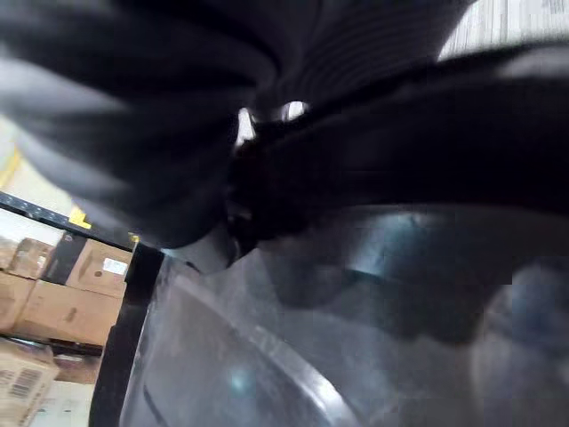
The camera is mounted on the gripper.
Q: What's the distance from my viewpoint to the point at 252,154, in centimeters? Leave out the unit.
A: 9
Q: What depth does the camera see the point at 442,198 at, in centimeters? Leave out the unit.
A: 9
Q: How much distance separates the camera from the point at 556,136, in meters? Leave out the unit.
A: 0.09
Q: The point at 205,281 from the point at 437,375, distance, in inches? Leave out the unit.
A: 5
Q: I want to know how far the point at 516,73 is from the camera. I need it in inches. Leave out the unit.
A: 3
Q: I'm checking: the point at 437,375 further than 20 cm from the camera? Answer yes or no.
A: No.
